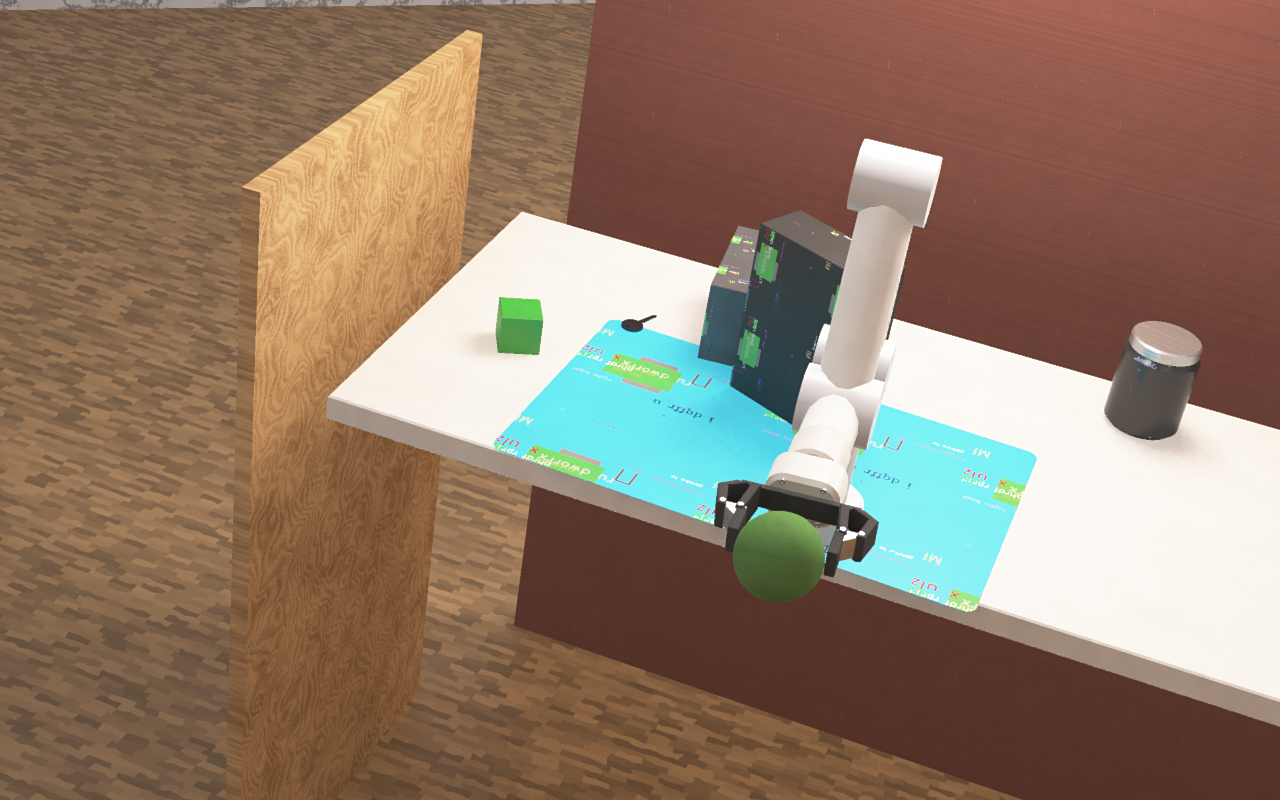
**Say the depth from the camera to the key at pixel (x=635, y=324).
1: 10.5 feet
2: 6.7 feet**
2

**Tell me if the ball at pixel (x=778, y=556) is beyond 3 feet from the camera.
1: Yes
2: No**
1

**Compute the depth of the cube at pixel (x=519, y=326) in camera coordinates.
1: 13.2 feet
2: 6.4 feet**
2

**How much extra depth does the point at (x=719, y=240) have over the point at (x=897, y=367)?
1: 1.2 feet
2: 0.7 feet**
1

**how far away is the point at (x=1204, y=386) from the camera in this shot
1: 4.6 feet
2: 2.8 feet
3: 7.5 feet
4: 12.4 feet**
3

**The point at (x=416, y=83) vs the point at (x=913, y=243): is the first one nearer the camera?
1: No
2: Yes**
2

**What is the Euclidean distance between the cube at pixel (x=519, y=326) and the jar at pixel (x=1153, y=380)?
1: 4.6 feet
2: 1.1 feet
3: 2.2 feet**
3

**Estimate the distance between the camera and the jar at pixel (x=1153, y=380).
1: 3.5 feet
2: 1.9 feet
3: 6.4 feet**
3

